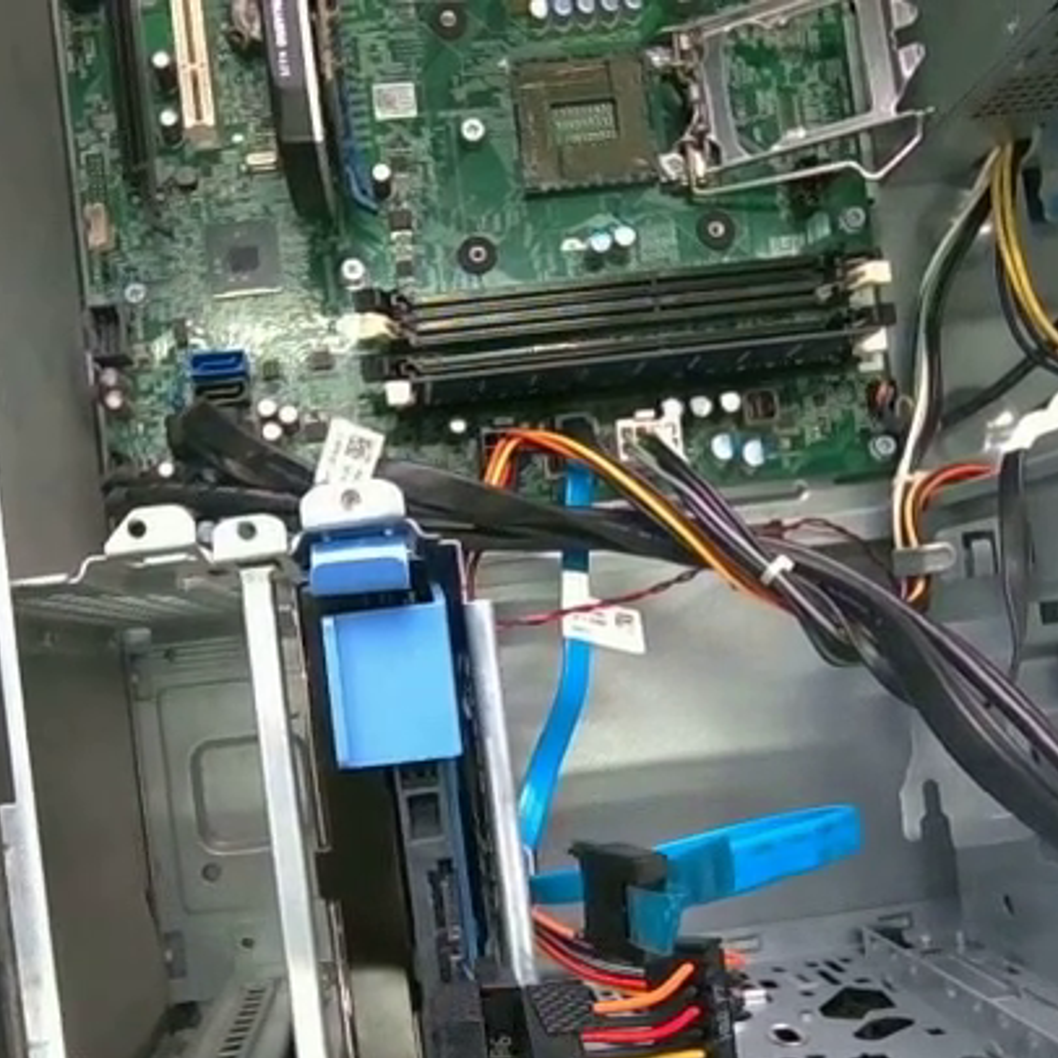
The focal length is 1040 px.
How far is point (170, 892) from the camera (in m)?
0.32
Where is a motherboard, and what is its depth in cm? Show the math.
Location: (433, 222)
Edge pixels: (84, 243), (871, 243)
Size in the image = 871 − 84 = 787 px
True size ≈ 24.2 cm
Distance from the camera = focal length × true size / size in the image = 1040 × 24.2 / 787 = 32.0 cm
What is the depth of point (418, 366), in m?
0.30
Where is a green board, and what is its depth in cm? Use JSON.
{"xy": [418, 84], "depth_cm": 31.9}
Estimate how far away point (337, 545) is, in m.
0.17
